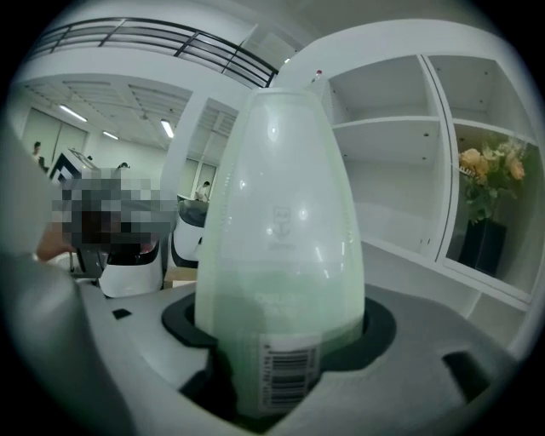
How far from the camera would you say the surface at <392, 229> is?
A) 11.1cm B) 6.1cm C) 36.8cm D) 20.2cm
C
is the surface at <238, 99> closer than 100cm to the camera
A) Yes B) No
B
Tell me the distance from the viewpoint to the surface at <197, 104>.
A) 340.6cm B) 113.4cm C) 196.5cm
B
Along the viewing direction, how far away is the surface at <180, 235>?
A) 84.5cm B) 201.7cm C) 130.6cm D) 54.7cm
A
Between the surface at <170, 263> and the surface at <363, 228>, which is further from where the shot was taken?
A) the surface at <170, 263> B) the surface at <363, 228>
A
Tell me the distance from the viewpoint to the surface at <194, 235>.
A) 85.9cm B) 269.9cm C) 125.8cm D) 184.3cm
A
